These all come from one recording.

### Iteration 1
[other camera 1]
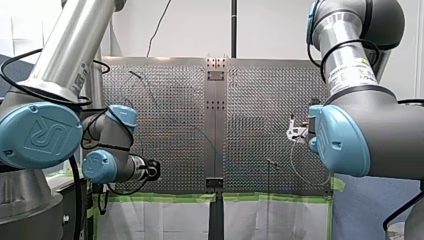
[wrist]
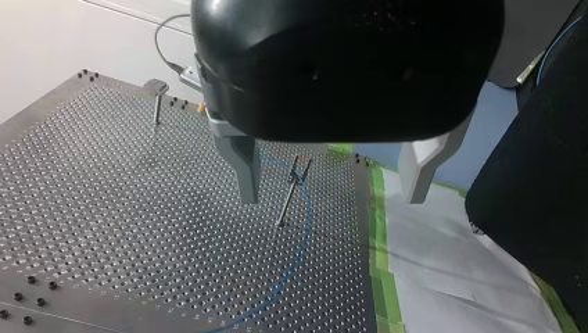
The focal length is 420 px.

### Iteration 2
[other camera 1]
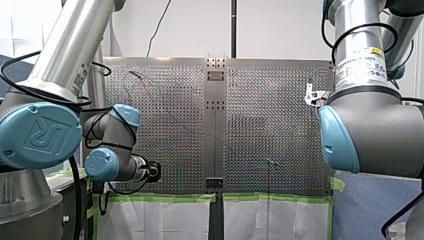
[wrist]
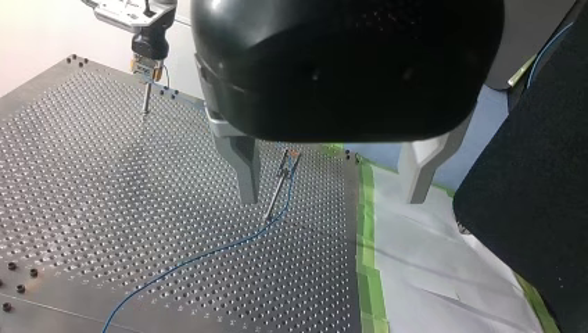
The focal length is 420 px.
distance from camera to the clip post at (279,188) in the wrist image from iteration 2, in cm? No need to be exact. 82
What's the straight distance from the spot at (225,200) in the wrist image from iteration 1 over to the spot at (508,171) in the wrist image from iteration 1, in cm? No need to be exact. 70
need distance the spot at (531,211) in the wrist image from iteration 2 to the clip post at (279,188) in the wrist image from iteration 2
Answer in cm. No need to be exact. 62
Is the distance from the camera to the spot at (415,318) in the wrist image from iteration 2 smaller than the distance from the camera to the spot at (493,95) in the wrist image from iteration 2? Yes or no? Yes.
